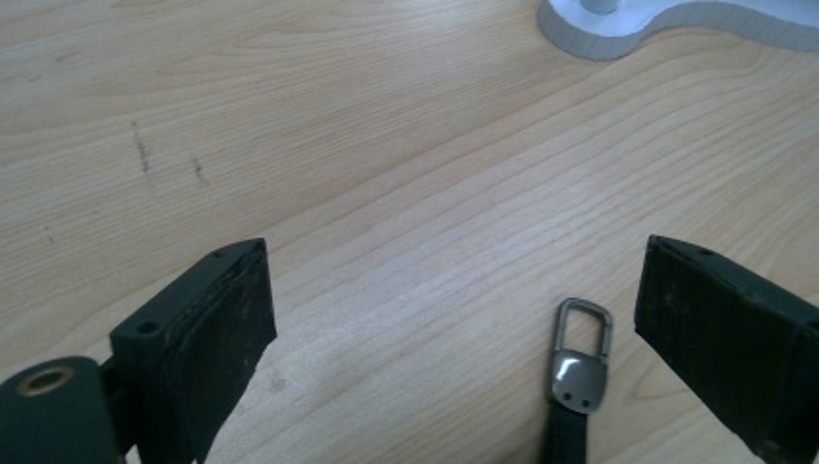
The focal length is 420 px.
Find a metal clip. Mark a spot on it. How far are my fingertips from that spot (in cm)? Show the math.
Where the fingertips would meet: at (445, 260), depth ≈ 11.4 cm
Metal clip: at (582, 370), depth ≈ 15.5 cm
Forward = object depth - fingertip depth = 15.5 - 11.4 = 4.1 cm
Right of the fingertips ≈ 5.4 cm
Down from the fingertips ≈ 4.4 cm
Total distance = √(forward² + right² + down²) = √(4.1² + 5.4² + 4.4²) = 8.1 cm
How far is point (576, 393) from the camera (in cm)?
15.1
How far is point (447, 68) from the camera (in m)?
0.218
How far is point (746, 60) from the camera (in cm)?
22.9
